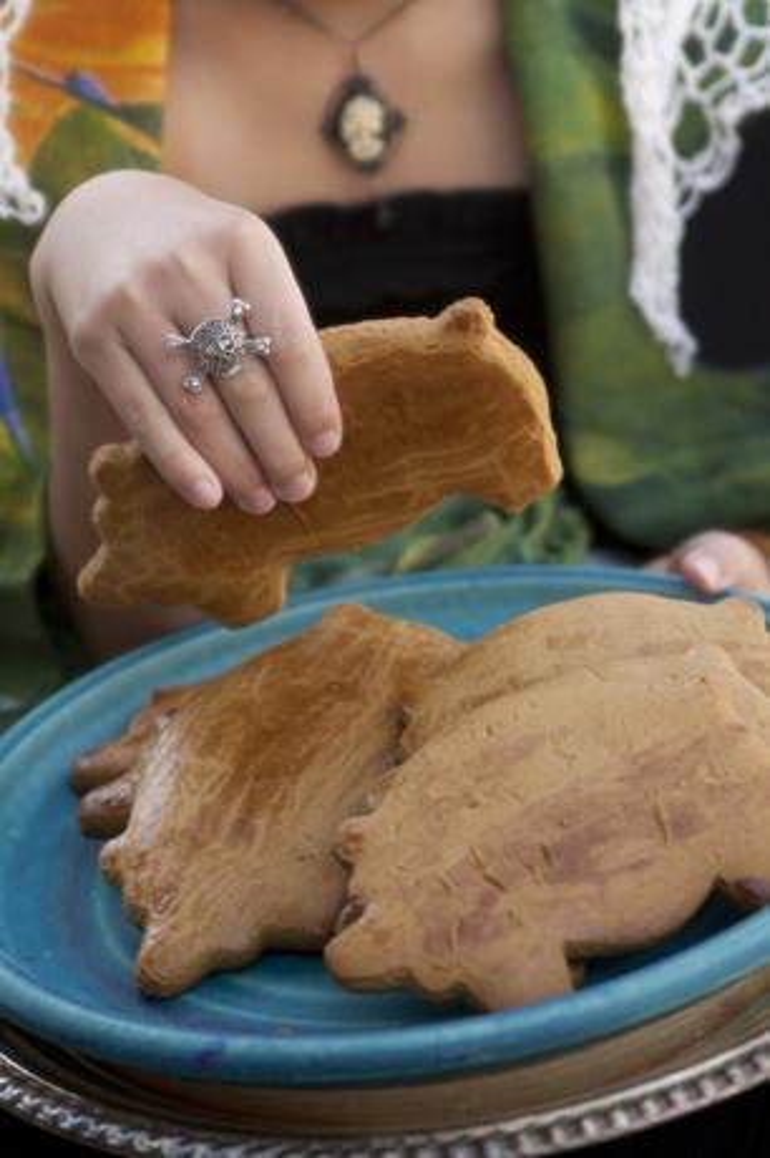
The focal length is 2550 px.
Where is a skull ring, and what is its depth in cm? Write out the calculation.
Location: (220, 346)
Opposite edges: (182, 378), (250, 310)
Apparent size = √((250 − 182)² + (378 − 310)²) = 96 px
Real size ≈ 2.6 cm
Depth = focal length × real size / apparent size = 2550 × 2.6 / 96 = 69.1 cm
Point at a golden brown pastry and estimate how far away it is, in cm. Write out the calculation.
Location: (366, 492)
Opposite edges: (84, 592), (537, 376)
Apparent size = √((537 − 84)² + (592 − 376)²) = 502 px
Real size ≈ 14.2 cm
Depth = focal length × real size / apparent size = 2550 × 14.2 / 502 = 72.1 cm
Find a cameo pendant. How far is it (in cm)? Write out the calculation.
Location: (363, 124)
Opposite edges: (353, 74), (373, 169)
Apparent size = √((373 − 353)² + (169 − 74)²) = 97 px
Real size ≈ 3.8 cm
Depth = focal length × real size / apparent size = 2550 × 3.8 / 97 = 99.9 cm
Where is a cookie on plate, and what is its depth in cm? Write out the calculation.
Location: (262, 796)
Opposite edges: (142, 988), (378, 615)
Apparent size = √((378 − 142)² + (988 − 615)²) = 441 px
Real size ≈ 12.3 cm
Depth = focal length × real size / apparent size = 2550 × 12.3 / 441 = 71.1 cm
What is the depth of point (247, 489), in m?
0.70
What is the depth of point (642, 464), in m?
1.03
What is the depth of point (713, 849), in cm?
64.7
